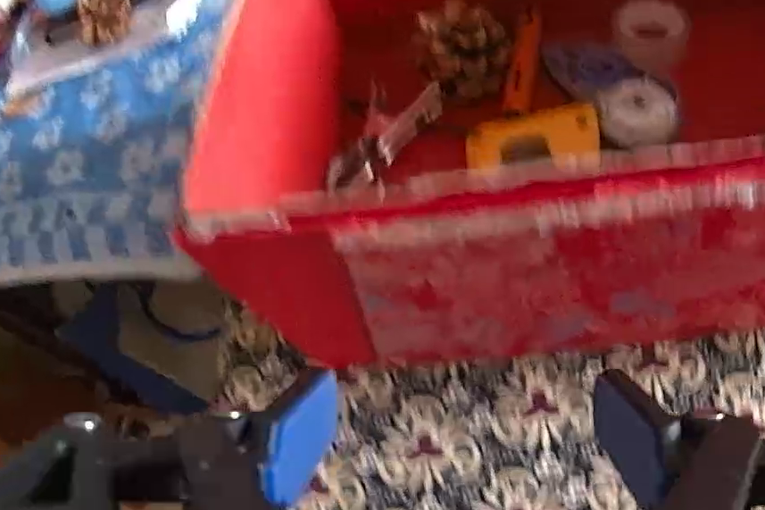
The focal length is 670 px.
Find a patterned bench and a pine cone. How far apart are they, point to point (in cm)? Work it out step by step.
Patterned bench: at (494, 482), depth ≈ 24.9 cm
Pine cone: at (461, 44), depth ≈ 31.0 cm
Gap across the image ≈ 18.8 cm
Depth gap = 31.0 - 24.9 = 6.1 cm
Distance = √(gap across the image² + depth gap²) = √(18.8² + 6.1²) = 19.8 cm
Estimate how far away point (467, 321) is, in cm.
22.4
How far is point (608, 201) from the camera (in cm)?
16.0
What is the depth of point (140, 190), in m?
0.37
